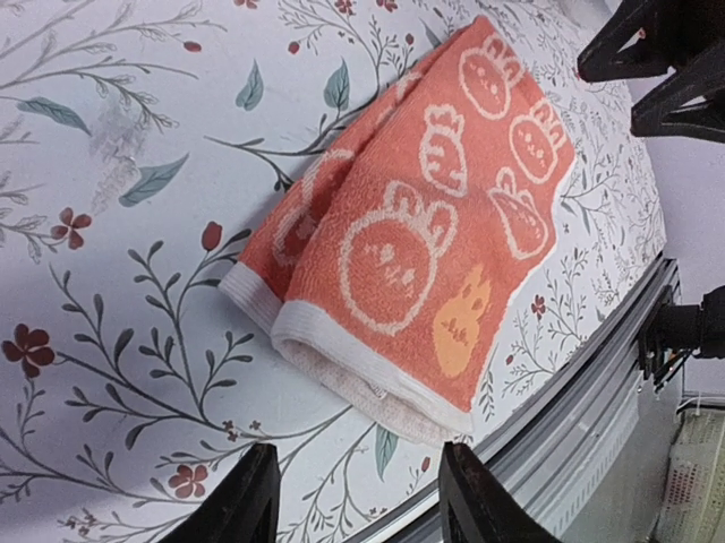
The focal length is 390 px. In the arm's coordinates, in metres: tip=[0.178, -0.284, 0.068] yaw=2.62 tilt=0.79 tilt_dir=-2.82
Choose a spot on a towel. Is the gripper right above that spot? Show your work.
Towel: at (383, 272)
Going straight down, the gripper lands at: (273, 410)
Offset right in the image ≈ 0.032 m
Offset up in the image ≈ 0.055 m
Image right, in the arm's axes = (cos(yaw), sin(yaw)) = (cos(2.62), sin(2.62)) = (-0.867, 0.498)
Image up, in the arm's axes = (-sin(yaw), cos(yaw)) = (-0.498, -0.867)
Move = offset right × image right + offset up × image up = 0.032 × (-0.867, 0.498) + 0.055 × (-0.498, -0.867) = (-0.055, -0.032) m
New position = tip + move = (0.178, -0.284) + (-0.055, -0.032) = (0.123, -0.316) m
Length of the move = √((-0.055)² + (-0.032)²) = 0.064 m
Lined up (within 0.02 m)? 0.064 ≥ 0.02, so no
